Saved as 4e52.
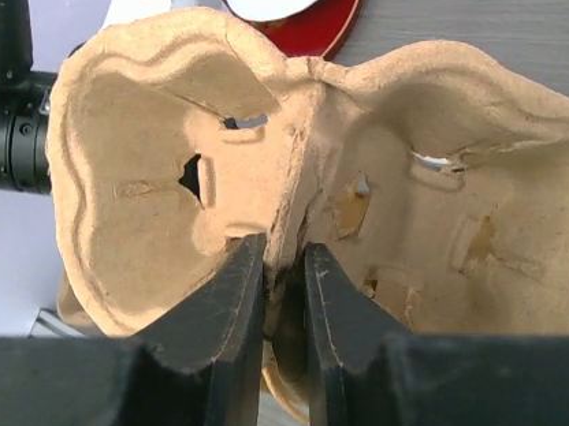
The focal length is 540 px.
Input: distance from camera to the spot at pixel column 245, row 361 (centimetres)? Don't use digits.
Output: Eight centimetres.
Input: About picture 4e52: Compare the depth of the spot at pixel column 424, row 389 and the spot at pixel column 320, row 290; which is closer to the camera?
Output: The spot at pixel column 424, row 389.
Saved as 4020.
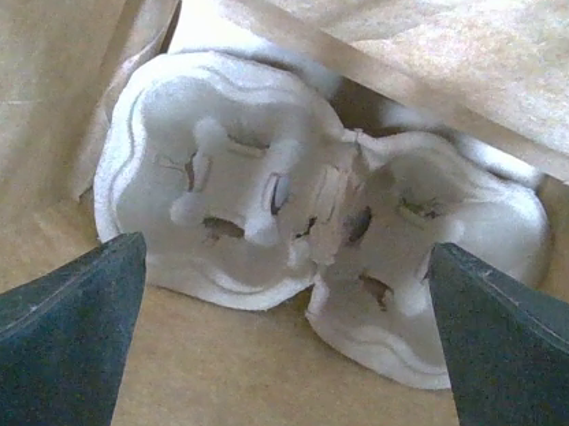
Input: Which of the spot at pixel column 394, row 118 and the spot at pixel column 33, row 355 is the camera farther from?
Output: The spot at pixel column 394, row 118.
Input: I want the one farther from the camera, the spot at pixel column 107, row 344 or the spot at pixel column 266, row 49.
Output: The spot at pixel column 266, row 49.
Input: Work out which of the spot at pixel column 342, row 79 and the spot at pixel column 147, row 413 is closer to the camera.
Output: The spot at pixel column 147, row 413.
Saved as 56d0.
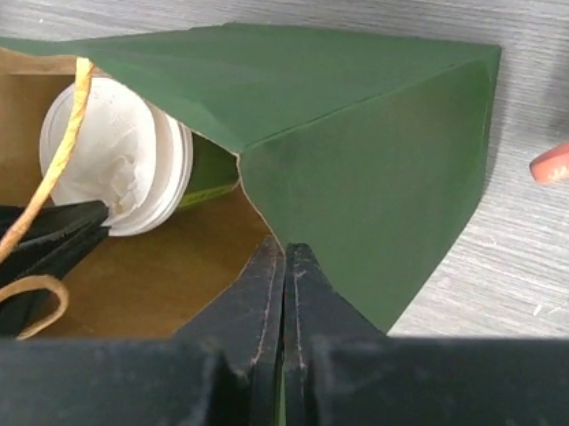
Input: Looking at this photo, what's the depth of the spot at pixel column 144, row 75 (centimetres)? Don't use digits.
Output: Sixteen centimetres.
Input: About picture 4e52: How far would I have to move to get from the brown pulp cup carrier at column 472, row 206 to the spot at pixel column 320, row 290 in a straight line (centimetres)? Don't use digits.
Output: Eight centimetres.
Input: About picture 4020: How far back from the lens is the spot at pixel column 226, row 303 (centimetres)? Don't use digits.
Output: Twenty-four centimetres.
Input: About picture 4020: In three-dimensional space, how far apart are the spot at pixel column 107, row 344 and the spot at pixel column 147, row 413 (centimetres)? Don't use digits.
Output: Six centimetres.
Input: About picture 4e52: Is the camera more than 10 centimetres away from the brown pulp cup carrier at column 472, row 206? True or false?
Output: True.
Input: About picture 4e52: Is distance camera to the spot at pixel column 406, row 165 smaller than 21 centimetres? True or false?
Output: True.
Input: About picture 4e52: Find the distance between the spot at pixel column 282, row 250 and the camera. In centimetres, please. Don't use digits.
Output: Thirteen centimetres.
